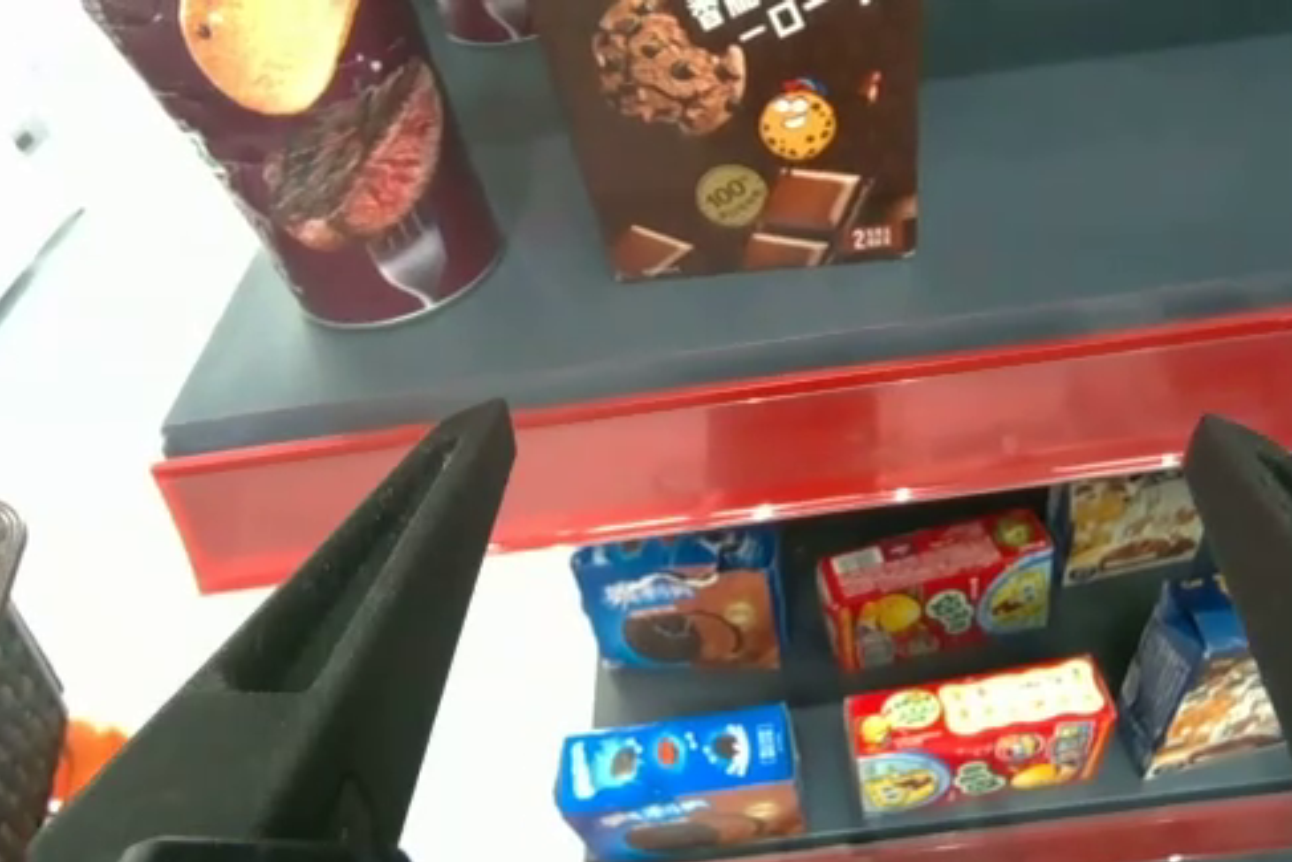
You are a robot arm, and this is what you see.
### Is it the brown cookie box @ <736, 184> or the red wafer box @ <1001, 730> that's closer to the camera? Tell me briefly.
It looks like the brown cookie box is nearer.

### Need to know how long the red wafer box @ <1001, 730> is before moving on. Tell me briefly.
About 14.1cm.

